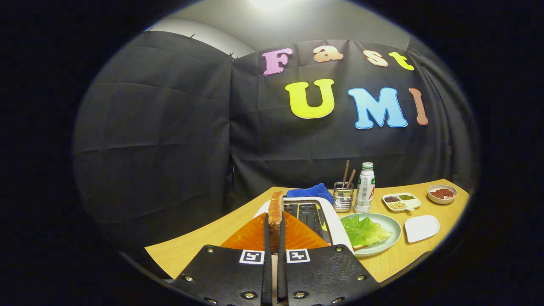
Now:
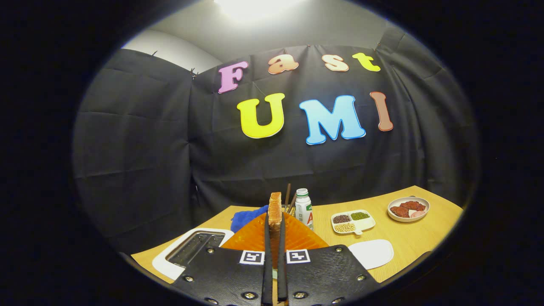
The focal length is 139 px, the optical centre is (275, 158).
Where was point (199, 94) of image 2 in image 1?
[242, 76]
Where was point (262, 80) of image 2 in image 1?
[309, 66]
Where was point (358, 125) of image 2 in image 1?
[401, 116]
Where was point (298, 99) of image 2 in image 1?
[346, 86]
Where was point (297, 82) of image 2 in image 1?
[344, 71]
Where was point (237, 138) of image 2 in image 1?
[285, 118]
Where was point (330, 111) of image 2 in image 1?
[377, 100]
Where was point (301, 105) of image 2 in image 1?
[349, 92]
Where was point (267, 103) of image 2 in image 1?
[317, 87]
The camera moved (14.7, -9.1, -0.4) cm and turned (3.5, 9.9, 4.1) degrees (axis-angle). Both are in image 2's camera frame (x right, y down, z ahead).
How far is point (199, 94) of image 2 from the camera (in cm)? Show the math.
In image 1: (242, 76)
Lens distortion: too large to triangulate
Depth by eye ≈ 96.0 cm
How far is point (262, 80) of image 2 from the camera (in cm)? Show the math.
In image 1: (309, 66)
Lens distortion: too large to triangulate
Depth by eye ≈ 85.3 cm
